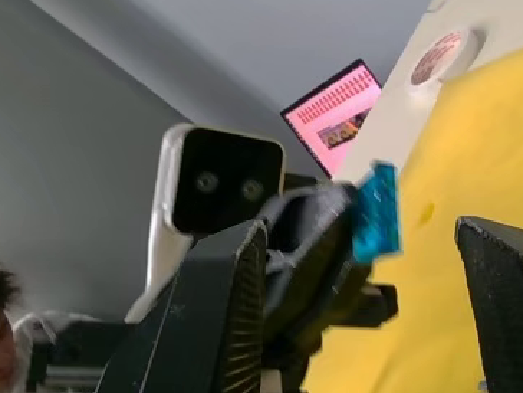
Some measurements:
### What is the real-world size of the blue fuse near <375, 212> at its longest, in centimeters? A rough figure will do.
2 cm

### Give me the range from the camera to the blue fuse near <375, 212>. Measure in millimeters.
120 mm

